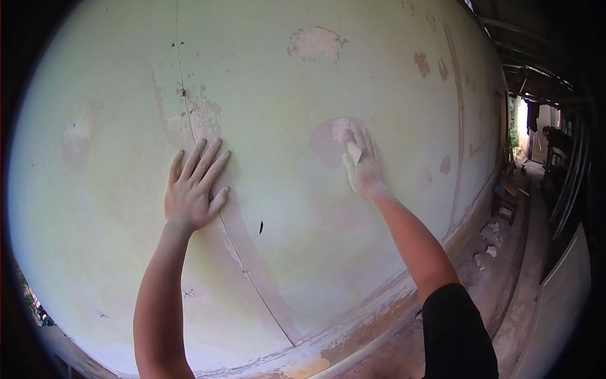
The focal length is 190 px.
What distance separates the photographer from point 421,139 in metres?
0.61

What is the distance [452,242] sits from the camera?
1.26 m

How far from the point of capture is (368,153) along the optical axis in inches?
18.49

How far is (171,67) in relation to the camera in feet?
0.78

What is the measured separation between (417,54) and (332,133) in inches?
20.44

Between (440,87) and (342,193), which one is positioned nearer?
(342,193)

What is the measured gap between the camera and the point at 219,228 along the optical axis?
1.264ft

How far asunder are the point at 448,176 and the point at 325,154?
2.654ft

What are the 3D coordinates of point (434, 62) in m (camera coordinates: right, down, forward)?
(0.549, -0.572, 0.547)

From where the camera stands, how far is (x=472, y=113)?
866 mm

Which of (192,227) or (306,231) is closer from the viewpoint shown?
(192,227)

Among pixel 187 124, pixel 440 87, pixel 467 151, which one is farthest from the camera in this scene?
pixel 467 151

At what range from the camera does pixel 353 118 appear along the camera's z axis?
17.43 inches

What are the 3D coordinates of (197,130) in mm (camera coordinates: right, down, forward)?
(-206, -122, 309)

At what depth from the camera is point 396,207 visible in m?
0.42

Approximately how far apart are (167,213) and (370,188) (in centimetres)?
45.1

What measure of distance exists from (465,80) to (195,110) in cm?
138.7

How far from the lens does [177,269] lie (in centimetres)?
25.2

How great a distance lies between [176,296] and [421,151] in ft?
2.70

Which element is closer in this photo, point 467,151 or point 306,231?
point 306,231

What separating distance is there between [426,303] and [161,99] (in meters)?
0.61

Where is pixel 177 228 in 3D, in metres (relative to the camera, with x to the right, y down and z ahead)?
(-0.227, 0.057, 0.283)

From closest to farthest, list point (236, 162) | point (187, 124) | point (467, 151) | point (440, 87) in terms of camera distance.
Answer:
point (187, 124)
point (236, 162)
point (440, 87)
point (467, 151)
